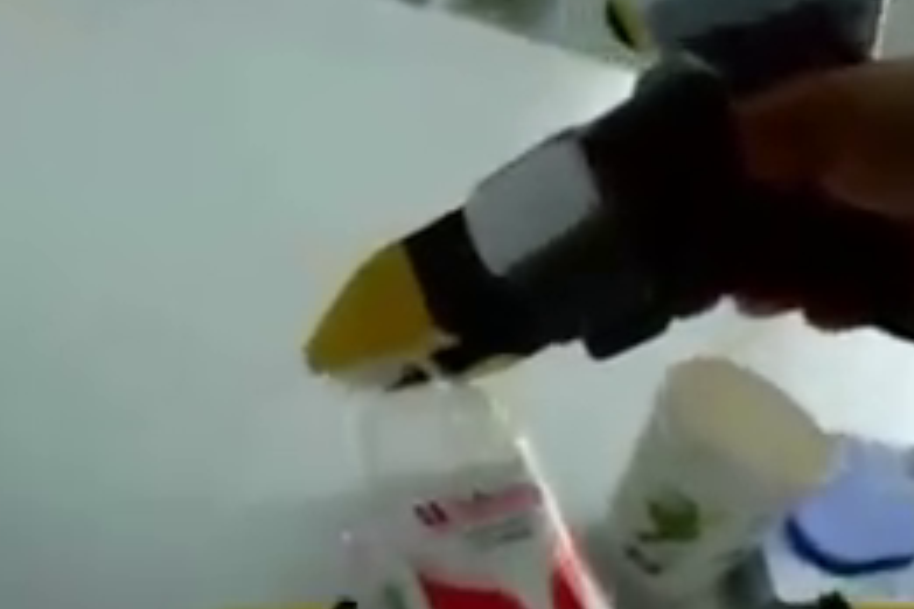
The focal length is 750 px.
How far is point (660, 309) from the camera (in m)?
0.195
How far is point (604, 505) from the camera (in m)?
0.315
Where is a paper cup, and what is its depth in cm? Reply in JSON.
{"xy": [733, 456], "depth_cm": 24.0}
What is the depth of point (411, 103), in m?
0.634
